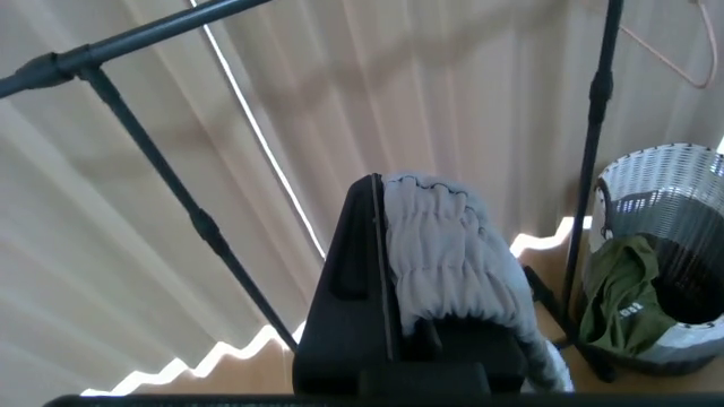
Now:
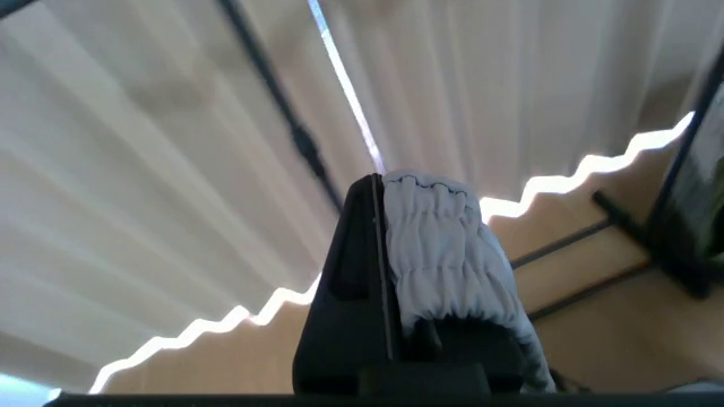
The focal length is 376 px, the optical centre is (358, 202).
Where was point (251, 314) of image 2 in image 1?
[189, 368]
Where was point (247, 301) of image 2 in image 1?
[185, 354]
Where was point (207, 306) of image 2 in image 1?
[146, 358]
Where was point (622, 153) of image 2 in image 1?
[552, 234]
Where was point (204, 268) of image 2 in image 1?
[143, 320]
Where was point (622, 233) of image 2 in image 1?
[545, 309]
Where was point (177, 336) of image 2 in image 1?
[112, 388]
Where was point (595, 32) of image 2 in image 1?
[505, 129]
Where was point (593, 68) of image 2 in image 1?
[509, 158]
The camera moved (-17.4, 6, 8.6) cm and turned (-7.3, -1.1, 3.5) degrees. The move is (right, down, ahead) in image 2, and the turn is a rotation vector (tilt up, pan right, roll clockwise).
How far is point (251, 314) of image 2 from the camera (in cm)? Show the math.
In image 1: (189, 368)
Lens distortion: small
Without the rotation = (189, 368) rotated by (7.3, 1.1, -3.5) degrees = (214, 322)
Disparity in x = 214 − 251 = -37 px
Pixels from centre = 214 − 358 = -144 px
Depth = (focal length × move right − pixels from centre × move ahead) / disparity = (376 × (-17.4) − (-144) × 8.6) / (-37) = (-6542.4 − (-1238.4)) / (-37) = -5304 / (-37) = 143.4 cm
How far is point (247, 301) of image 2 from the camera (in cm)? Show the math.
In image 1: (185, 354)
Lens distortion: small
Without the rotation = (185, 354) rotated by (7.3, 1.1, -3.5) degrees = (209, 309)
Disparity in x = 209 − 247 = -38 px
Pixels from centre = 209 − 358 = -149 px
Depth = (focal length × move right − pixels from centre × move ahead) / disparity = (376 × (-17.4) − (-149) × 8.6) / (-38) = (-6542.4 − (-1281.4)) / (-38) = -5261 / (-38) = 138.4 cm
